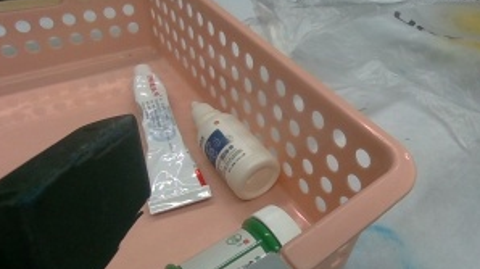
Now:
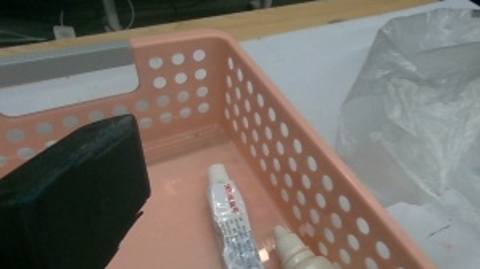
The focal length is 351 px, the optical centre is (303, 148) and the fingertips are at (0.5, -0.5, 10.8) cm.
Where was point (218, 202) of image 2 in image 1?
[139, 86]
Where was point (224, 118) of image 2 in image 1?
[154, 36]
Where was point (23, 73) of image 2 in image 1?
out of view
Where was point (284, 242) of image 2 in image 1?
[196, 109]
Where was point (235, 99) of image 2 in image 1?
[162, 13]
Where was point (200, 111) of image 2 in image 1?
[130, 31]
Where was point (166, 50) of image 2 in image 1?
out of view
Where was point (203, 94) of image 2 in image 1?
[130, 12]
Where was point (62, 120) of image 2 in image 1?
out of view
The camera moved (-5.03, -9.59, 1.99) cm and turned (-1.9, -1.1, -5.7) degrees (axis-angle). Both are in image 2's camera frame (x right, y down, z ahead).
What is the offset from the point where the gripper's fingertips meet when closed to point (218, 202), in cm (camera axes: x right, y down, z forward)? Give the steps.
Same point in image 1: (139, 86)
Lens distortion: small
With the camera's turn undone = (139, 86) rotated by (1.9, 1.1, 5.7) degrees = (153, 59)
Disparity in y = 59 − 202 = -143 px
Pixels from centre = 59 − 148 = -89 px
Depth = (focal length × move down − pixels from centre × move ahead) / disparity = (351 × (-9.59) − (-89) × 1.99) / (-143) = (-3366.09 − (-177.11)) / (-143) = -3188.98 / (-143) = 22.3 cm
Right of the camera = (x − centre x) × depth / focal length = (218 − 303) × 22.3 / 351 = -5.4 cm
Down from the camera = (y − centre y) × depth / focal length = (202 − 148) × 22.3 / 351 = 3.4 cm
Offset = (right, down, depth) − fingertips = (-5.4, 3.4, 22.3) − (0.5, -0.5, 10.8) = (-5.9, 3.9, 11.5) cm
Between the fingers? no
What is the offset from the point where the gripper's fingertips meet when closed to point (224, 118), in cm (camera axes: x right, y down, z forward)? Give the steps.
Same point in image 1: (154, 36)
Lens distortion: small
With the camera's turn undone = (154, 36) rotated by (1.9, 1.1, 5.7) degrees = (173, 10)
Disparity in y = 10 − 118 = -108 px
Pixels from centre = 10 − 148 = -138 px
Depth = (focal length × move down − pixels from centre × move ahead) / disparity = (351 × (-9.59) − (-138) × 1.99) / (-108) = (-3366.09 − (-274.62)) / (-108) = -3091.47 / (-108) = 28.6 cm
Right of the camera = (x − centre x) × depth / focal length = (224 − 303) × 28.6 / 351 = -6.4 cm
Down from the camera = (y − centre y) × depth / focal length = (118 − 148) × 28.6 / 351 = -2.4 cm
Offset = (right, down, depth) − fingertips = (-6.4, -2.4, 28.6) − (0.5, -0.5, 10.8) = (-6.9, -1.9, 17.8) cm
Between the fingers? no
